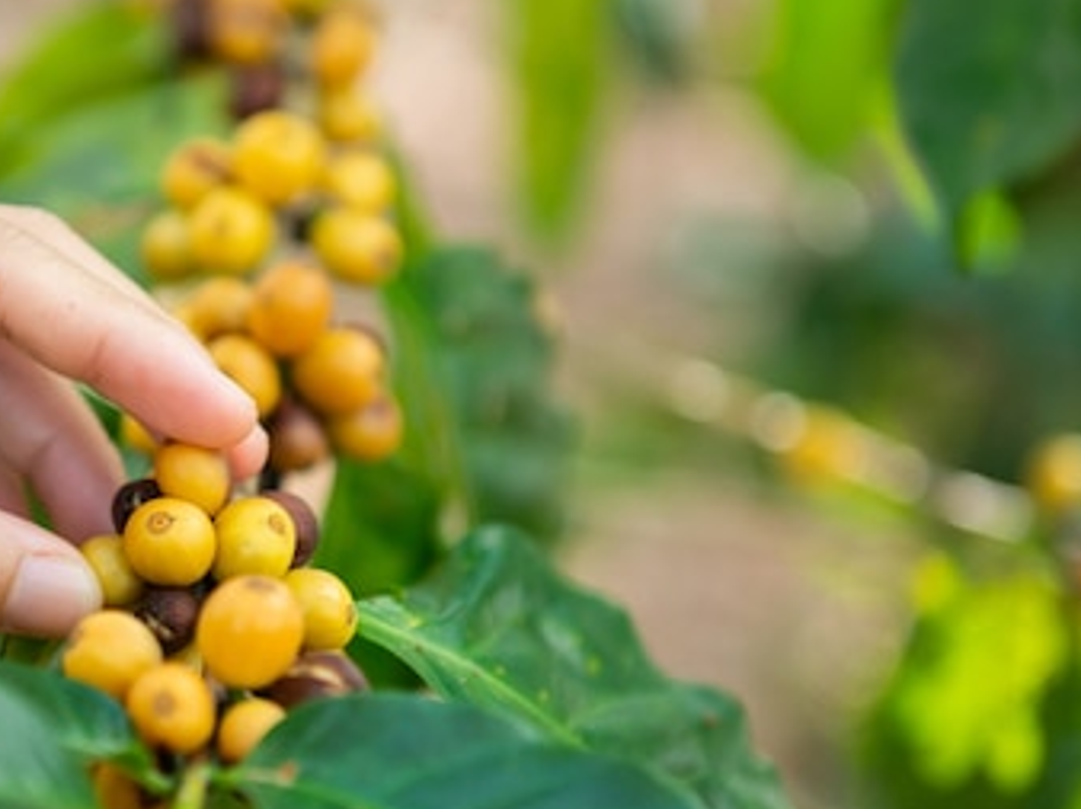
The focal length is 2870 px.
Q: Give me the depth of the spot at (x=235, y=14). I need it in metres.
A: 0.614 m
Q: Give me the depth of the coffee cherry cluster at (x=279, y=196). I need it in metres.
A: 0.533 m
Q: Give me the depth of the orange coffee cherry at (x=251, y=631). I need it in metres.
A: 0.404 m
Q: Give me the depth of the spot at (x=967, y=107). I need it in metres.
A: 0.537 m
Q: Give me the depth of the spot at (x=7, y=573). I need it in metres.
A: 0.431 m
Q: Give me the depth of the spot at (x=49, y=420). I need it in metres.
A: 0.499 m
